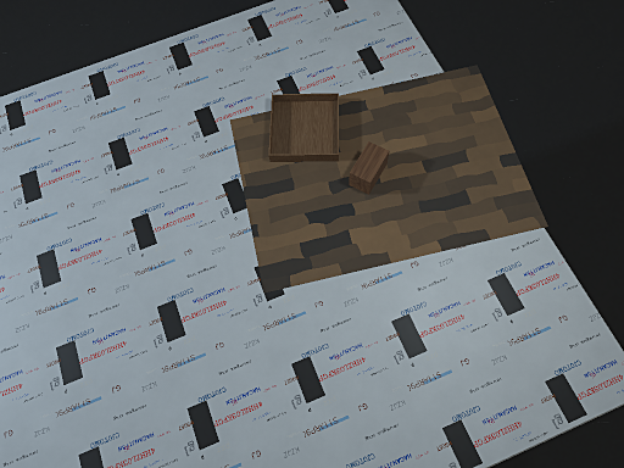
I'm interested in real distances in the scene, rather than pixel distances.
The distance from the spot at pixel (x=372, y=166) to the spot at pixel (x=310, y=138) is 0.15 m.
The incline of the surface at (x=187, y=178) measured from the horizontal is 0°.
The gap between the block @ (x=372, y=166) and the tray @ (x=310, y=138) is 0.04 m.
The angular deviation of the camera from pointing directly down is 22°.
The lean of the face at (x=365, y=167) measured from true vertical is 90°.
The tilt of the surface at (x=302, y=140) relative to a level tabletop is 0°.
